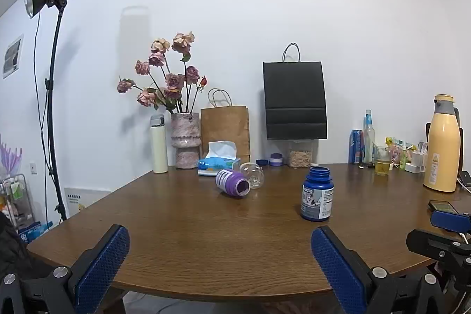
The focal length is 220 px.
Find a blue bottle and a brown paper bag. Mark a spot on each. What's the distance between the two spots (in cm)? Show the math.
Blue bottle: pixel (317, 186), depth ≈ 36.3 cm
Brown paper bag: pixel (221, 123), depth ≈ 90.2 cm
Difference in the image plane ≈ 26.9 cm
Depth difference = 90.2 − 36.3 = 53.9 cm
Straight-line distance = √(difference in the image plane² + depth difference²) = √(26.9² + 53.9²) = 60.2 cm
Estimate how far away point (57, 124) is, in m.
1.06
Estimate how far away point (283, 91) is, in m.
0.79
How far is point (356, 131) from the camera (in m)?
0.85
